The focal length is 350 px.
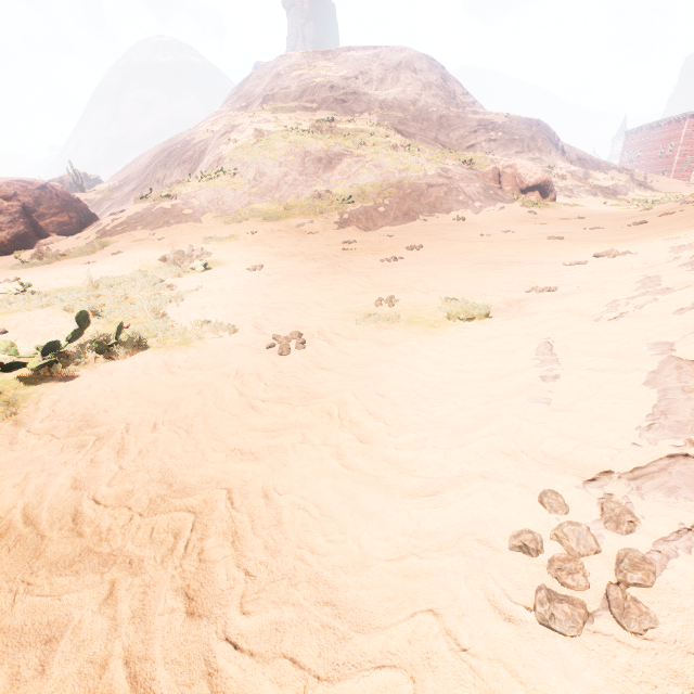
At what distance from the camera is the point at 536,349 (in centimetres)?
333

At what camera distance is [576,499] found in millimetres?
1669

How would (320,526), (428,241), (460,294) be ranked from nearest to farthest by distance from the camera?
(320,526) < (460,294) < (428,241)

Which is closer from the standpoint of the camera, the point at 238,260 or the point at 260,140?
the point at 238,260

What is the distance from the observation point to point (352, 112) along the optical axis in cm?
4100

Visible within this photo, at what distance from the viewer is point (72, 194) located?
18.0 m

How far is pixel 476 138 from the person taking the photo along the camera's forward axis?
3997 centimetres

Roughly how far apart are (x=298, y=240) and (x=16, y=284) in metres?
8.43

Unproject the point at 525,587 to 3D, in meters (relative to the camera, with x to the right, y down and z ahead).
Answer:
(0.73, 0.99, 1.42)

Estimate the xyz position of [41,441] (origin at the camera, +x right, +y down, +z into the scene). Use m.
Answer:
(-2.49, 0.77, 2.83)

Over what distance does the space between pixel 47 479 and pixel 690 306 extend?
529 centimetres

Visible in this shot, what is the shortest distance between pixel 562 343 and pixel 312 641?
307 centimetres

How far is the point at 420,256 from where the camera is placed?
10.2m

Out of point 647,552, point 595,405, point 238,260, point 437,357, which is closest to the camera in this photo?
point 647,552

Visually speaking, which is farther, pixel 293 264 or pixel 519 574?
pixel 293 264

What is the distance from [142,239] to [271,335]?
12831 mm

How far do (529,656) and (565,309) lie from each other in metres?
3.90

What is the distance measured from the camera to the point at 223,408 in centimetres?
320

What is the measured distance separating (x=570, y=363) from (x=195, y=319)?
4918mm

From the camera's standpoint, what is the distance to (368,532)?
6.00 ft

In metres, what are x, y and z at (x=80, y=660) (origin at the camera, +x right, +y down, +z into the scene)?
(-1.10, 1.30, 1.43)

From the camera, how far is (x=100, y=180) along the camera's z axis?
65.4 meters

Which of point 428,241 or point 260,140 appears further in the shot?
point 260,140
